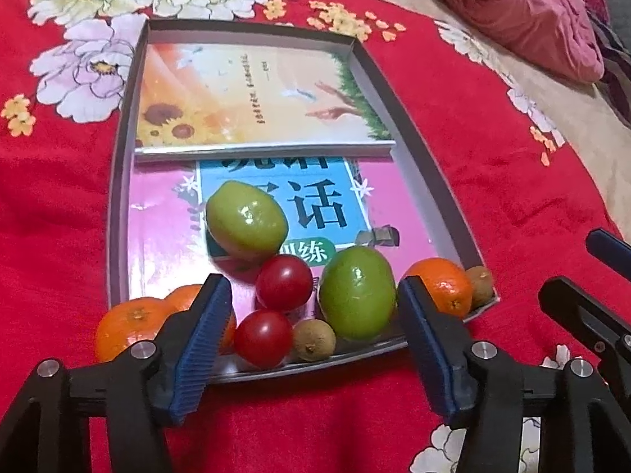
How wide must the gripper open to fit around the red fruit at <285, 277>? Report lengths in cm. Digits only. 3.0
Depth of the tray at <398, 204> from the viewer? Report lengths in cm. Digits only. 26.6
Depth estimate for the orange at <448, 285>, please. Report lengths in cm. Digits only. 16.2
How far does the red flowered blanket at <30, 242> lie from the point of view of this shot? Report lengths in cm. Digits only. 16.1
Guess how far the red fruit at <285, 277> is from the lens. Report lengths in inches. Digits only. 6.8
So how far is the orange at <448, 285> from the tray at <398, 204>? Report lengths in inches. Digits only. 4.4
